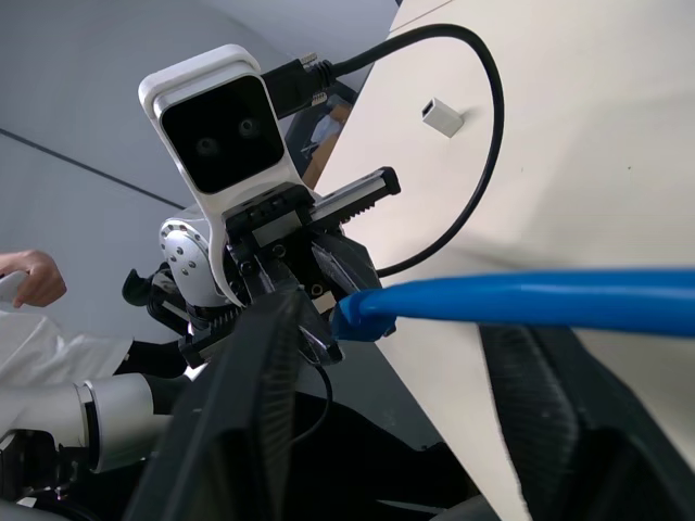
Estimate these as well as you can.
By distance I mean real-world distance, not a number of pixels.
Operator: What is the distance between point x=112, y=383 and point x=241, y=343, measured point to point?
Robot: 323 millimeters
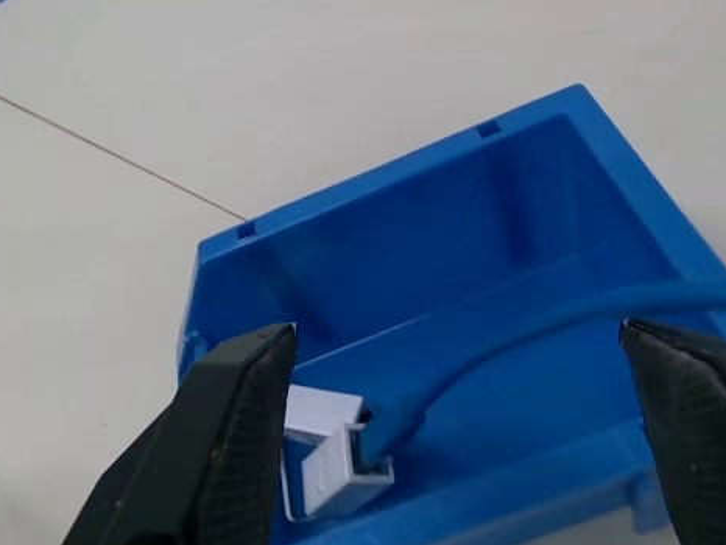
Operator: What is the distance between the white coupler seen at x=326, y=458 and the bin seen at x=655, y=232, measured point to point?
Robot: 115 millimeters
